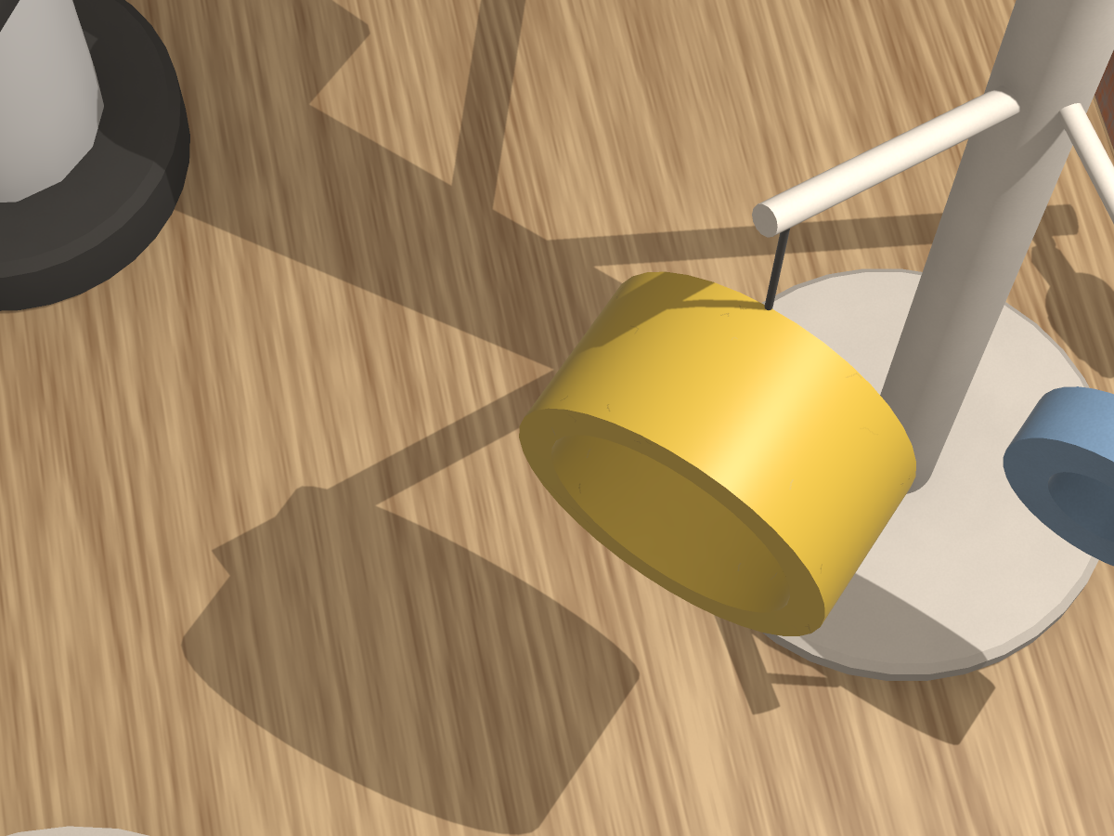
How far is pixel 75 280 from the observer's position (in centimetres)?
84.4

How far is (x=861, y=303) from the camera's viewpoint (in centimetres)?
84.5

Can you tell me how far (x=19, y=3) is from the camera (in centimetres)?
74.5

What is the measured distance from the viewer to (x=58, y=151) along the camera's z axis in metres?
0.82

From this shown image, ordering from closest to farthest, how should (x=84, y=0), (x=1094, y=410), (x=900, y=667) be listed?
(x=1094, y=410), (x=900, y=667), (x=84, y=0)

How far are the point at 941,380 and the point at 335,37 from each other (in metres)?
0.31

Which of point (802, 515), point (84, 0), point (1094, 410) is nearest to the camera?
point (802, 515)

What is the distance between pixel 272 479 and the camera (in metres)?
0.83

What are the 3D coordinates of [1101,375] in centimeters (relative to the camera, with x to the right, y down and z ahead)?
(20.4, -1.6, 84.9)

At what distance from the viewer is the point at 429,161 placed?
88.3 centimetres

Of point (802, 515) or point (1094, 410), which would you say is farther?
point (1094, 410)

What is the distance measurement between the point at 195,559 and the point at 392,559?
0.232 feet

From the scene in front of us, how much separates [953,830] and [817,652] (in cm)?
7.6

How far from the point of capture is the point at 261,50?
2.961 ft

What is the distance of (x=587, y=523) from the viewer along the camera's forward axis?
0.65 metres

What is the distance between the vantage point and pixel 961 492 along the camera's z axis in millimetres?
815

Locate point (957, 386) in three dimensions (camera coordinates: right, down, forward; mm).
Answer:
(129, -10, 731)

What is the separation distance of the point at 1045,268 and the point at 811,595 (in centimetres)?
31.8

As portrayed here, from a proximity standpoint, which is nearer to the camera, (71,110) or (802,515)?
(802,515)

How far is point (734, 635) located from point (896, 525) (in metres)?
0.07

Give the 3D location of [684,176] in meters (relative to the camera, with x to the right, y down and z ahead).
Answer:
(0.050, -0.094, 0.882)

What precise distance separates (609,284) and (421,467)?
0.336 feet
